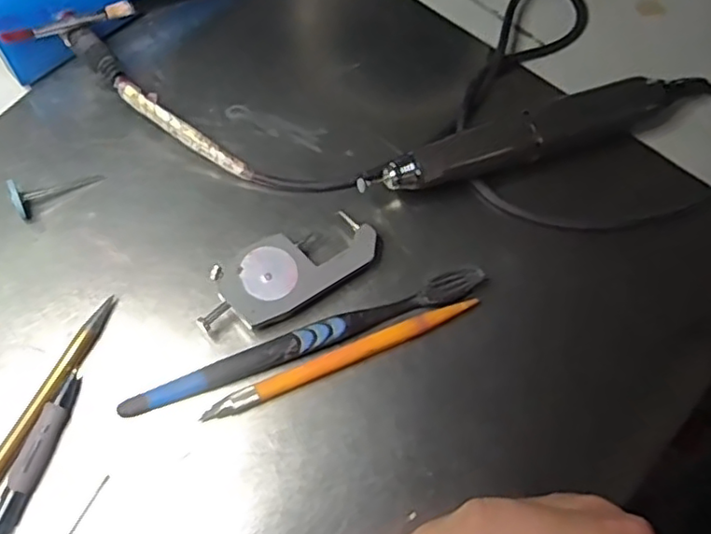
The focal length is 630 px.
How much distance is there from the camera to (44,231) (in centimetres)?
31.1

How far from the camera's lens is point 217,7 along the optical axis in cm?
37.5

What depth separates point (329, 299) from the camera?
0.312 meters

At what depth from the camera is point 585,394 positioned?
1.004 feet

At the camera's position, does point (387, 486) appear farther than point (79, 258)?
No

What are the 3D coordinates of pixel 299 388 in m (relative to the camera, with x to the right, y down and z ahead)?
(-0.027, 0.057, 0.289)

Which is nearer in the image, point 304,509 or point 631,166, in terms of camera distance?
point 304,509

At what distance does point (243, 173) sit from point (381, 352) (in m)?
0.117

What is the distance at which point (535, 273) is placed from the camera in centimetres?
32.8

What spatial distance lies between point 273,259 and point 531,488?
0.157 m

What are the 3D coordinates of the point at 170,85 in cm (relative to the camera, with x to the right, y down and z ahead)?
(-10.4, -10.0, 35.0)

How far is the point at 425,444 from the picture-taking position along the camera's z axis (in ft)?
0.948

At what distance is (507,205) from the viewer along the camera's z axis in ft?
1.121

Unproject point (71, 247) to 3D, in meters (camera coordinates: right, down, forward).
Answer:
(-0.146, -0.010, 0.308)

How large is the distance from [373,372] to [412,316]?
3.3 cm

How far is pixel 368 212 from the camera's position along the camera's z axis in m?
0.329

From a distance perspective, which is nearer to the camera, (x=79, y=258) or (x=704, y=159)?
(x=79, y=258)

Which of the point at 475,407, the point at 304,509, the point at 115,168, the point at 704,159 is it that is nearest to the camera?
the point at 304,509

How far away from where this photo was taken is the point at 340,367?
294 mm

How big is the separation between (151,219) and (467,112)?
0.577ft

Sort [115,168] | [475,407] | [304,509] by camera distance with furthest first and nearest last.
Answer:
1. [115,168]
2. [475,407]
3. [304,509]

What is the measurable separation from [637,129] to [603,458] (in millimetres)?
188
